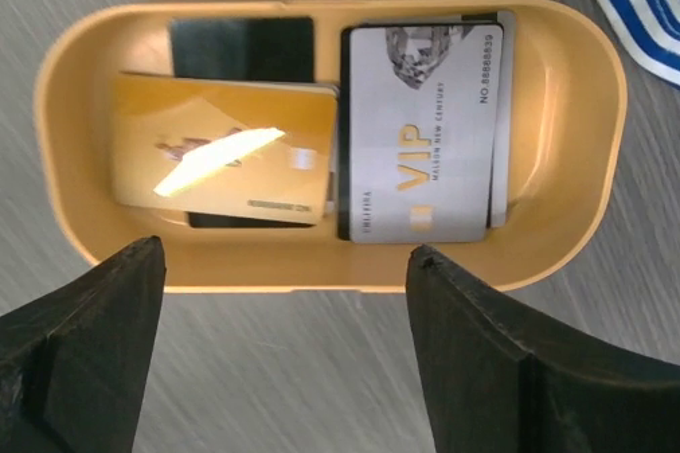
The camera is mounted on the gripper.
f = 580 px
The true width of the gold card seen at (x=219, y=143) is 5 cm.
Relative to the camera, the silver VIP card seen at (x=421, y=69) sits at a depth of 21 cm.
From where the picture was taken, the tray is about 22 cm away.
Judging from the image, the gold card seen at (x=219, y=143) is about 8 cm long.
